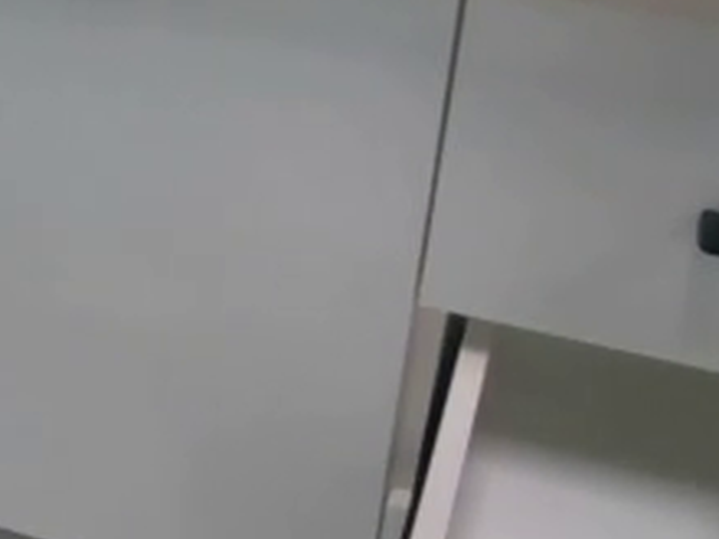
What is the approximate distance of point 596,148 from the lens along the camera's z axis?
0.560 metres

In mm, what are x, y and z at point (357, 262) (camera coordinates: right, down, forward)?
(-4, -4, 655)

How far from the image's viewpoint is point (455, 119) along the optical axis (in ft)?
1.864

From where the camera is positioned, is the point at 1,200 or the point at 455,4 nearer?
the point at 455,4

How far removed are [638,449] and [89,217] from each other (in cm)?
43.5

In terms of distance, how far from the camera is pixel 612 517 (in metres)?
0.773

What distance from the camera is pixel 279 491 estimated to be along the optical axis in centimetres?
84.5

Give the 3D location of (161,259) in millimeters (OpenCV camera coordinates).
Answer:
(-129, -7, 692)

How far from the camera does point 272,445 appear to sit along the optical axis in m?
0.805

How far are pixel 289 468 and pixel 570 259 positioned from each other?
0.311 m

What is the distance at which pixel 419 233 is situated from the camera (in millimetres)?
627

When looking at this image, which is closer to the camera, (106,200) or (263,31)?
(263,31)

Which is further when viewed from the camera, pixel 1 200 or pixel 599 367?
pixel 599 367

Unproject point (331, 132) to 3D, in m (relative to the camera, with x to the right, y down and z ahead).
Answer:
(-0.018, -0.073, 0.593)

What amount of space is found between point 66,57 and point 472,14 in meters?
0.224

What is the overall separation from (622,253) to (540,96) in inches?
4.20

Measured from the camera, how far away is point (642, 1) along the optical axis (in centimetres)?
48.6

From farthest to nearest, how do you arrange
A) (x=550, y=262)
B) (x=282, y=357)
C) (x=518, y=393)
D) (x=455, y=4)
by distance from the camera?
(x=518, y=393), (x=282, y=357), (x=550, y=262), (x=455, y=4)

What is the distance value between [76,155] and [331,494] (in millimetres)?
340

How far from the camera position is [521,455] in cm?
80.4

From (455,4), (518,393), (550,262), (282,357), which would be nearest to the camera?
(455,4)

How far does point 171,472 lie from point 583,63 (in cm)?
49.5

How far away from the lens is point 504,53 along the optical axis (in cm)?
53.6
